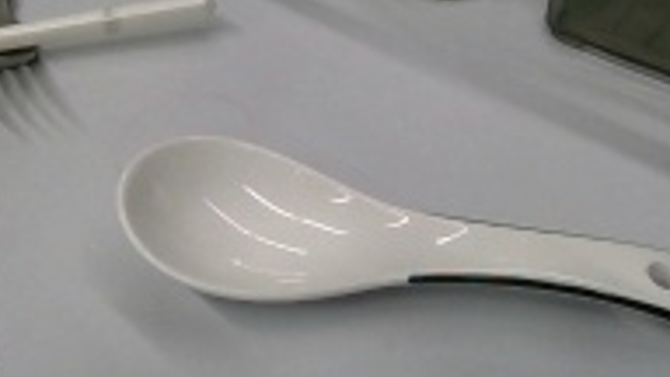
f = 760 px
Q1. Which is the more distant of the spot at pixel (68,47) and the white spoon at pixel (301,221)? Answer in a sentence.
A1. From the camera's viewpoint, the farther of the spot at pixel (68,47) and the white spoon at pixel (301,221) is the spot at pixel (68,47).

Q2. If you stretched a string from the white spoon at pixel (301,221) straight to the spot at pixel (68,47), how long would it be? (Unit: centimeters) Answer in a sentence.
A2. The distance of the white spoon at pixel (301,221) from the spot at pixel (68,47) is about 11.6 cm.

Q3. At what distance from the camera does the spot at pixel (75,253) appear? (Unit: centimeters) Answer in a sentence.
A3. Measured from the camera, the spot at pixel (75,253) is 18.4 cm away.

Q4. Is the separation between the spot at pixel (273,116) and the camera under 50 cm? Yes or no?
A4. yes

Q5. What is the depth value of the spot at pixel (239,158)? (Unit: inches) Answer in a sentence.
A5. The distance between the lens and the spot at pixel (239,158) is 7.1 in.

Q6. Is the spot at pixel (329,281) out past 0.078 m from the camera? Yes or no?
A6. yes

